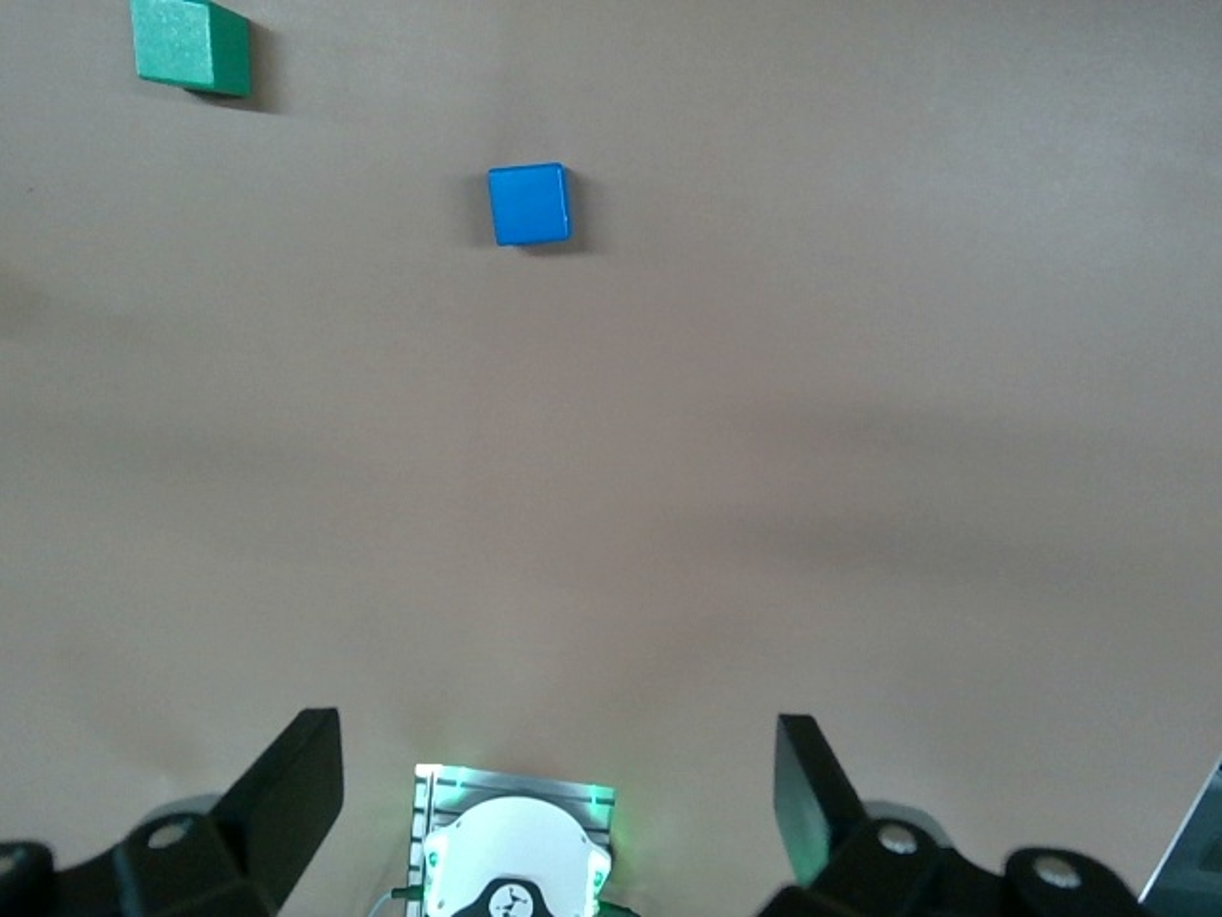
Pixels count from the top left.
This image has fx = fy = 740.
Determine whether the blue cube seen at 527,195 is wider than 3 in. Answer yes or no.
Answer: no
Depth estimate for the blue cube seen at 527,195, please. Measure in inches.
Answer: 19.1 in, roughly.
What's the camera's distance to the green cube seen at 193,46 in inches?
Answer: It's 18.0 in away.
